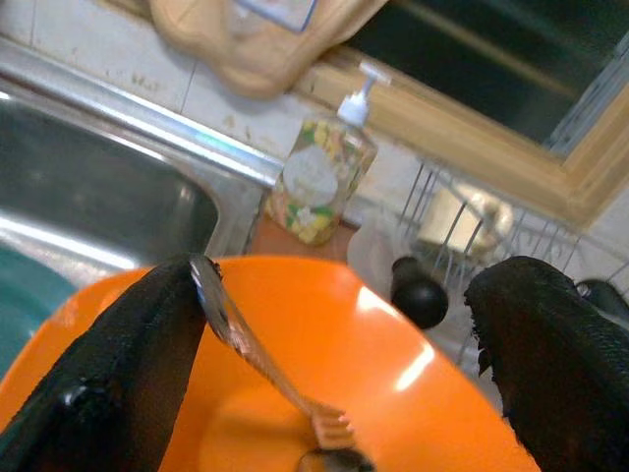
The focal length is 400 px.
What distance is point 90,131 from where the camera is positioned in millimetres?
431

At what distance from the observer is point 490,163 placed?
53.9cm

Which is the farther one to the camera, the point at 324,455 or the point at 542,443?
the point at 324,455

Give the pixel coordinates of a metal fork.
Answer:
(262, 362)

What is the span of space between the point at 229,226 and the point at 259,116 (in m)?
0.194

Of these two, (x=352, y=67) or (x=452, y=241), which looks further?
(x=352, y=67)

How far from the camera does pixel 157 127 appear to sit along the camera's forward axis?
47.9 cm

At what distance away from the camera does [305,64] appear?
47.8 centimetres

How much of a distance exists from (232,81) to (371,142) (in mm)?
194

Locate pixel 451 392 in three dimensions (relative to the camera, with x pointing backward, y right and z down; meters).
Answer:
(-0.221, 0.078, 0.090)

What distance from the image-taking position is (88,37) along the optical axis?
47.7 cm

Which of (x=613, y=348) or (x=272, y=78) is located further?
(x=272, y=78)

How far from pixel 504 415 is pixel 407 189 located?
48.3 centimetres

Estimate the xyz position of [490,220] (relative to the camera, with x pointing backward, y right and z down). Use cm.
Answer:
(-42.5, 19.1, -1.2)

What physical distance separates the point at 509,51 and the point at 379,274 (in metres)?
0.389

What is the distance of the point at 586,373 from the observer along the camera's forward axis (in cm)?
6.3

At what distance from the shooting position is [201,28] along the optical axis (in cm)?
45.2

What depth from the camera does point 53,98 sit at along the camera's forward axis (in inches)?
17.92
